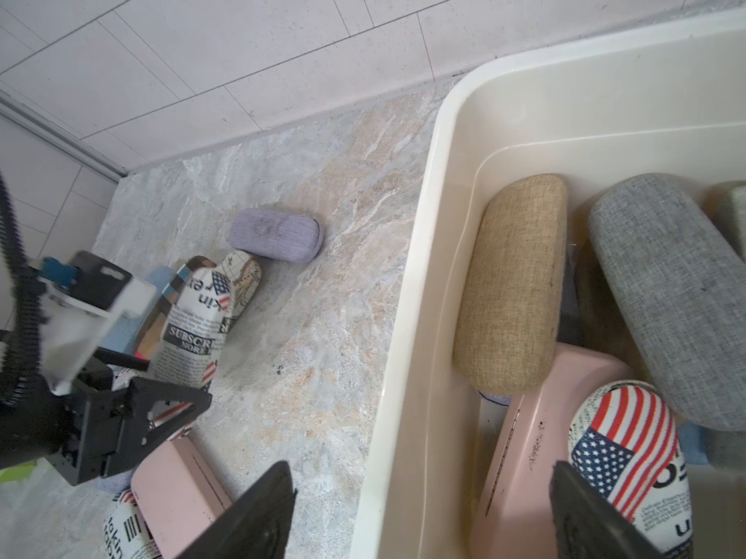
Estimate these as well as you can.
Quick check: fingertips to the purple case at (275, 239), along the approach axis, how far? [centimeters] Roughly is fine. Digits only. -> 34
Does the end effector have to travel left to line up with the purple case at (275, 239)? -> yes
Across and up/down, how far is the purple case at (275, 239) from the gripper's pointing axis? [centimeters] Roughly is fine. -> left by 19 and down by 4
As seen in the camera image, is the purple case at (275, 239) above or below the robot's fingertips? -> above
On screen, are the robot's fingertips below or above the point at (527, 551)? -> above
